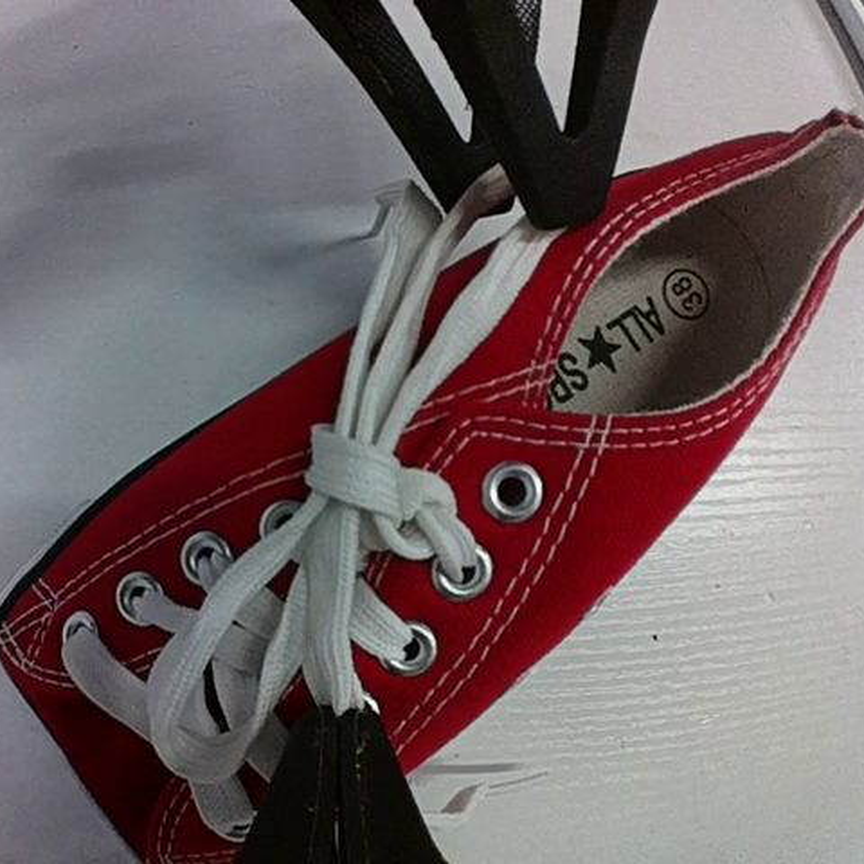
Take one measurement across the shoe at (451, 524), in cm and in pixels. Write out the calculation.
True size ≈ 6.8 cm
Edge pixels: (292, 369), (565, 635)
Size in the image = √((565 − 292)² + (635 − 369)²) = 381 px
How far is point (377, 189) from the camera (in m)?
0.16
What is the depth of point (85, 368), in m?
0.16
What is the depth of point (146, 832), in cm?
9.6
